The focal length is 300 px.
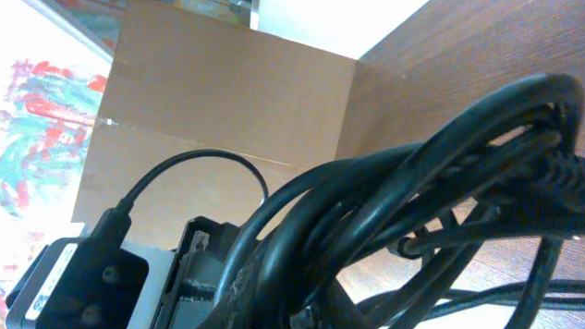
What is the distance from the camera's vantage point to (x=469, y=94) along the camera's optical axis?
0.455 meters

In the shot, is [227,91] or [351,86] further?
[351,86]

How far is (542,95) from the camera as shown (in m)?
0.077

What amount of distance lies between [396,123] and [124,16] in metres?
0.861

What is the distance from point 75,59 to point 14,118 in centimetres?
62.2

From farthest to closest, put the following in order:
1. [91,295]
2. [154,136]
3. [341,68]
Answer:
[341,68], [154,136], [91,295]

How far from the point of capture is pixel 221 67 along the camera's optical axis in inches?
37.16

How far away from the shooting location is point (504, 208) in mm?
96

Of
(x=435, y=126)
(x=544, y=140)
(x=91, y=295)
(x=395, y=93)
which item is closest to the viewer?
(x=544, y=140)

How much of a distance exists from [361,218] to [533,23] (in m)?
0.450

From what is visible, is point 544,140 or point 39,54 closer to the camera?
point 544,140

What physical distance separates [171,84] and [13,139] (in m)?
2.049

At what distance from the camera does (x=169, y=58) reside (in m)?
0.921

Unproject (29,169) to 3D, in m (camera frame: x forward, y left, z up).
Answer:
(2.166, 1.928, -0.037)

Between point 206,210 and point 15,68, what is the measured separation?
224.7cm

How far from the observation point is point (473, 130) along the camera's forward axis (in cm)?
7.5

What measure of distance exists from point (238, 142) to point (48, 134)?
6.706 ft

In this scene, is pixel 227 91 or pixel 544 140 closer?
pixel 544 140

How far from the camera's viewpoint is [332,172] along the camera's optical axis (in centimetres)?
9.0

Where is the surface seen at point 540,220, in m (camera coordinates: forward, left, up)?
(0.094, -0.078, -0.018)

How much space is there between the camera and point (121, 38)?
904 millimetres

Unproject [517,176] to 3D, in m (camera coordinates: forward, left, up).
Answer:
(0.090, -0.068, -0.003)

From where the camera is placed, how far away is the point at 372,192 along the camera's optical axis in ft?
0.273
